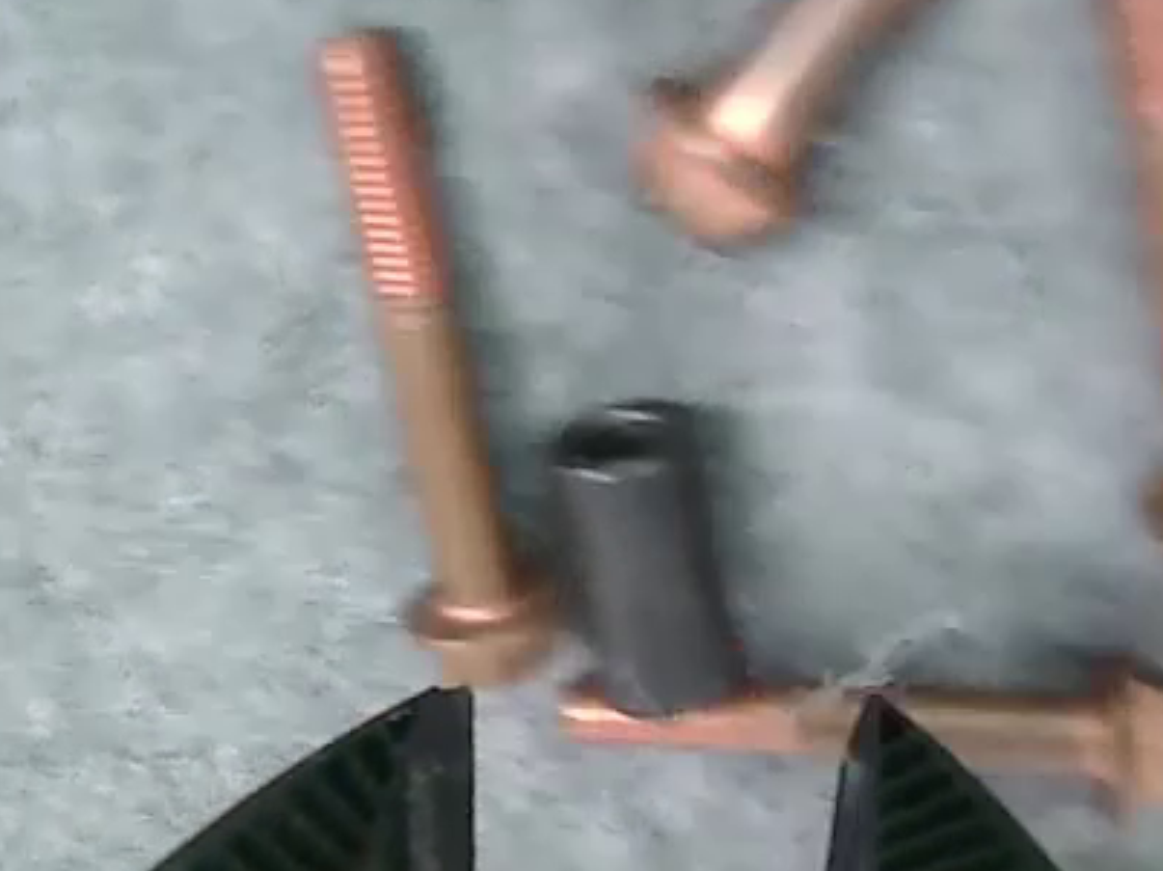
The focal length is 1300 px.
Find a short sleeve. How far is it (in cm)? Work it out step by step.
Location: (637, 557)
Opposite edges: (618, 402), (682, 714)
Size in pixels = √((682 − 618)² + (714 − 402)²) = 318 px
Real size ≈ 3.8 cm
Distance from the camera = focal length × real size / size in pixels = 1300 × 3.8 / 318 = 15.5 cm
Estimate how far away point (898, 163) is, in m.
0.137
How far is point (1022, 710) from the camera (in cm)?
15.8
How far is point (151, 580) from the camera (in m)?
0.177
